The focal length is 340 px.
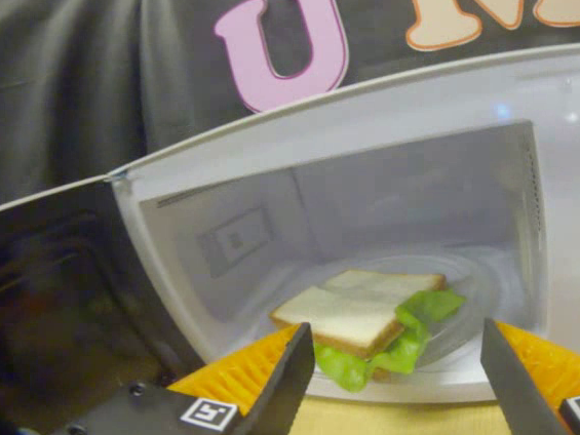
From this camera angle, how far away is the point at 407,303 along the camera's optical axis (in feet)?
0.759

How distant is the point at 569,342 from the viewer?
121 mm

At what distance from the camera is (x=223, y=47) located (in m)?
0.600

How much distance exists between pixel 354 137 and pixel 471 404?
23.7cm

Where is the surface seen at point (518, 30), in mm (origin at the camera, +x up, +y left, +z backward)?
(309, -304, -314)

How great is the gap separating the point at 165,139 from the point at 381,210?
595mm

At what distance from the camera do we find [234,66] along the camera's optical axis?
598 millimetres

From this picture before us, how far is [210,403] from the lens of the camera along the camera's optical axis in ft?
0.268

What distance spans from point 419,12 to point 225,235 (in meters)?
0.448

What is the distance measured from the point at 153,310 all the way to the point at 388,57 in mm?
485

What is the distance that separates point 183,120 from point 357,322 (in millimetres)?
666

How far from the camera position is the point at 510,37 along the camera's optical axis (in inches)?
12.81

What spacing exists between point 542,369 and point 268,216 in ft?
1.273

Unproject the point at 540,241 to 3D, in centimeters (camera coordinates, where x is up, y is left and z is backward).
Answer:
(-1.6, -11.3, -12.1)

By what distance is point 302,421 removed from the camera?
24.3 centimetres

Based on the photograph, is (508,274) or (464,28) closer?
(508,274)

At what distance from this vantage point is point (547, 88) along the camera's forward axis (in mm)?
93

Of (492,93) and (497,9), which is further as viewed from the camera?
(497,9)

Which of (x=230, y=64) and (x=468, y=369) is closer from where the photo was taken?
(x=468, y=369)

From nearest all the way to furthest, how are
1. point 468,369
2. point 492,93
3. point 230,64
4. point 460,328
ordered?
point 492,93
point 468,369
point 460,328
point 230,64

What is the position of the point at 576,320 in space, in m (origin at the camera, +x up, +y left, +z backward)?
(-0.067, -0.139, -0.115)

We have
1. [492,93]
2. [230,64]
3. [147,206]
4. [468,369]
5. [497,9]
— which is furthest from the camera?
[230,64]

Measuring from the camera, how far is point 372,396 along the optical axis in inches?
8.66
